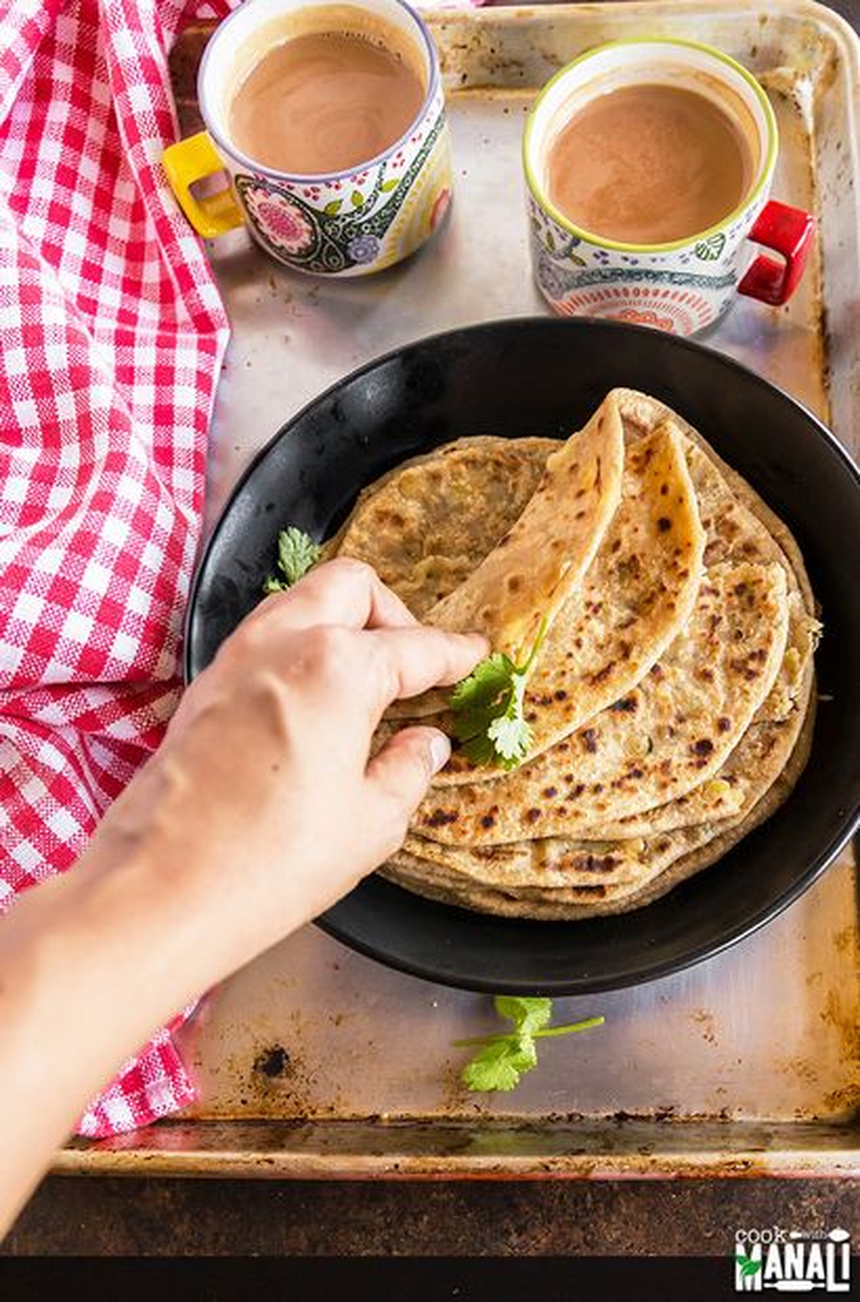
### In this photo, does the green herb garnish at [496, 709] lie less than 1.4 metres from the point the shot was taken from?
Yep

### Find the depth of the second mug of tea at [657, 187]. Round it.
0.75 metres

### The stack of paratha at [607, 663] is how far from the camera? Round it.
0.69 metres

### what is distance of pixel [466, 619] to the camera
Round it.
0.70 metres

### What is the Euclidean distance between the green herb garnish at [496, 709] and the ceramic mug at [678, 263]? Round it.
0.17 metres

### Along the viewing direction, how far away is the ceramic mug at [678, 263]? Round it.
0.72 metres

### How far away from the viewer does pixel [202, 298] sit? Round it.
0.81 metres

### Not the pixel distance, the real one: how far is the second mug of tea at [657, 187] from the stack of paratha at [607, 663]? Round it.
0.18 metres

